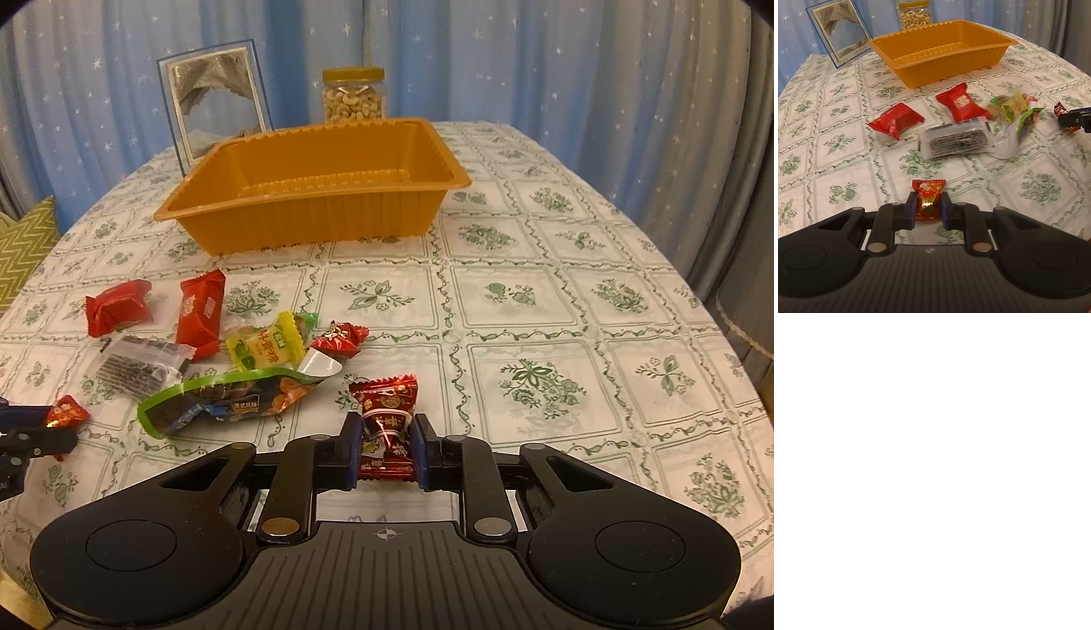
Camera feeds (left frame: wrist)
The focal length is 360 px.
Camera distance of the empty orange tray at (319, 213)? ~28.6cm.
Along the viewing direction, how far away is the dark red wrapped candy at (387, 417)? ~13.9cm.
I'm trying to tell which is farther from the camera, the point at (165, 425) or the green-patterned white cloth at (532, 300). The green-patterned white cloth at (532, 300).
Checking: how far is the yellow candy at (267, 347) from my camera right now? ~19.7cm.
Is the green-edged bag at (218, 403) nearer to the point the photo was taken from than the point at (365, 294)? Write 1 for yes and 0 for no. 1
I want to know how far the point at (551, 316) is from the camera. ~24.1cm.
